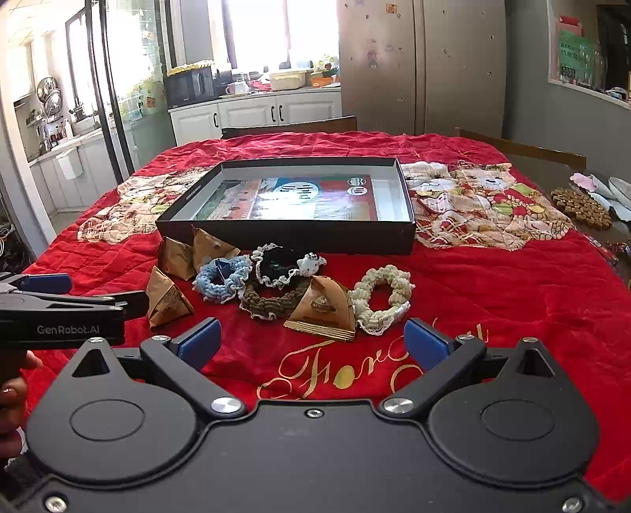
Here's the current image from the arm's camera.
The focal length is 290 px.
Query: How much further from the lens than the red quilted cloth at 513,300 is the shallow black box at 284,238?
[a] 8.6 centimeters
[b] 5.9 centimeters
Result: [a]
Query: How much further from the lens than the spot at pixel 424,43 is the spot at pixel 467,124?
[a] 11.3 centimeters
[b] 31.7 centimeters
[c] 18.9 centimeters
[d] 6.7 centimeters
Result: [c]
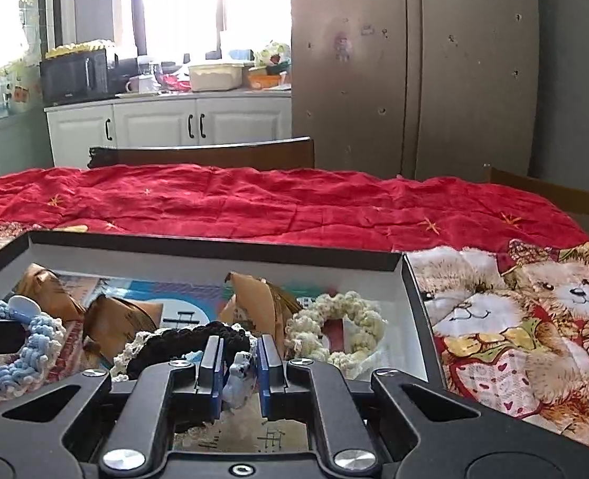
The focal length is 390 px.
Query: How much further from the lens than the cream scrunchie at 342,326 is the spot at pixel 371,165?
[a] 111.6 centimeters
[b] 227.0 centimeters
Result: [a]
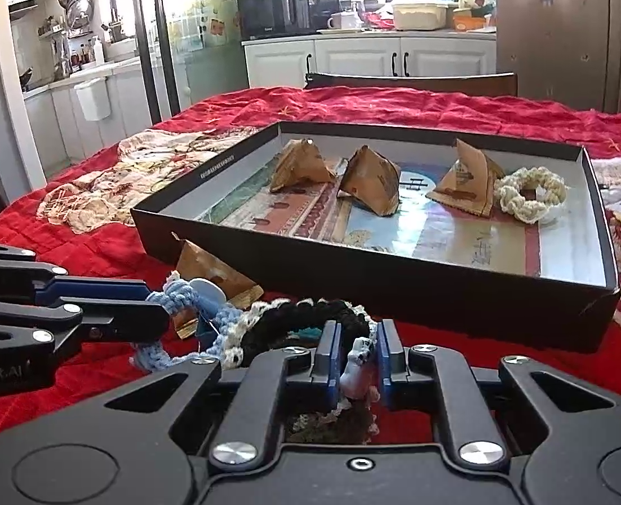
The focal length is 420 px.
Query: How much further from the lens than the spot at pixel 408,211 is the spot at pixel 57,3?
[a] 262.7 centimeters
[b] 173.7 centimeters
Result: [a]
